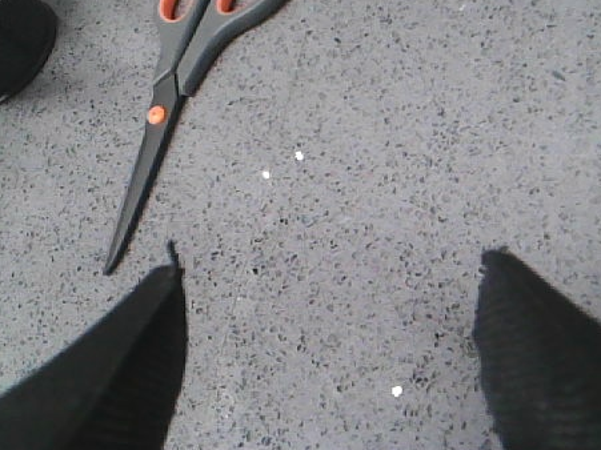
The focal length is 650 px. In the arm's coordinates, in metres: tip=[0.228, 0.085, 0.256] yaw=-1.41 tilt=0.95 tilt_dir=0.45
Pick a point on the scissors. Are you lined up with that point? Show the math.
Scissors: at (195, 36)
Going straight down, the gripper lands at: (489, 405)
Offset right in the image ≈ -0.121 m
Offset up in the image ≈ 0.186 m
Image right, in the arm's axes = (cos(yaw), sin(yaw)) = (cos(-1.41), sin(-1.41)) = (0.160, -0.987)
Image up, in the arm's axes = (-sin(yaw), cos(yaw)) = (0.987, 0.160)
Move = offset right × image right + offset up × image up = -0.121 × (0.160, -0.987) + 0.186 × (0.987, 0.160) = (0.164, 0.149) m
Goal = tip + move = (0.228, 0.085) + (0.164, 0.149) = (0.392, 0.234) m
Length of the move = √(0.164² + 0.149²) = 0.222 m
Lined up (within 0.02 m)? 0.222 ≥ 0.02, so no
